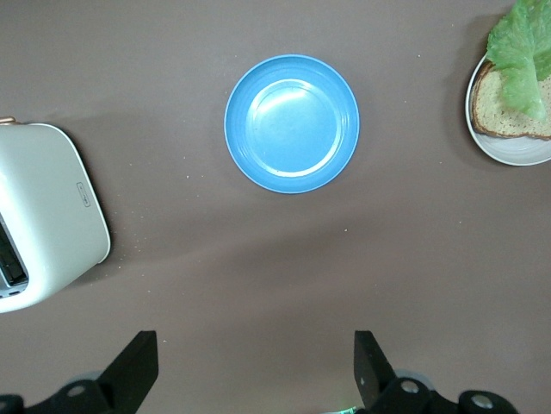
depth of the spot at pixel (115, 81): 49.3 cm
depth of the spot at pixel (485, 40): 48.8 cm
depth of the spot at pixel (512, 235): 56.0 cm
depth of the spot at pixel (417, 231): 55.6 cm
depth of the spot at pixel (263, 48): 48.5 cm
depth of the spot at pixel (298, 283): 57.6 cm
